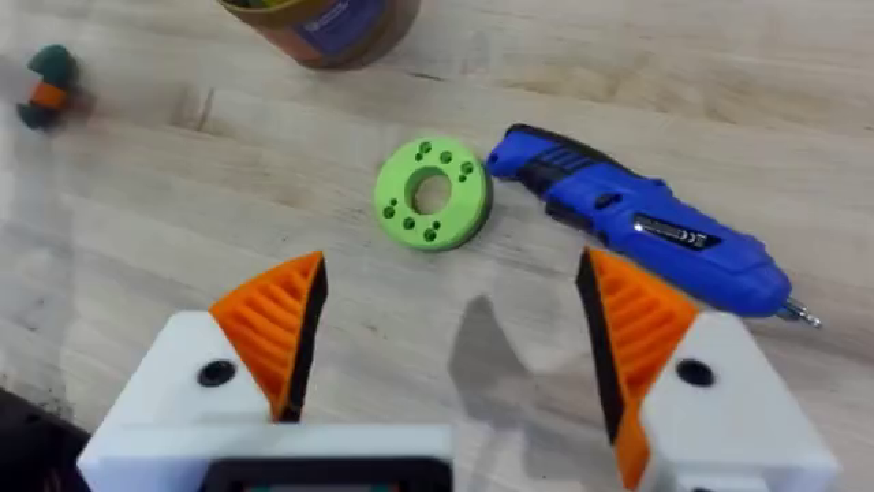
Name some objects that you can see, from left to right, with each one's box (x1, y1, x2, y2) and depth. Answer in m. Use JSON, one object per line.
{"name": "green and orange object", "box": [18, 45, 79, 130], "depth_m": 0.524}
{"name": "green plastic ring", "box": [374, 138, 490, 251], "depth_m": 0.386}
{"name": "blue electric screwdriver", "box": [488, 124, 822, 328], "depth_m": 0.312}

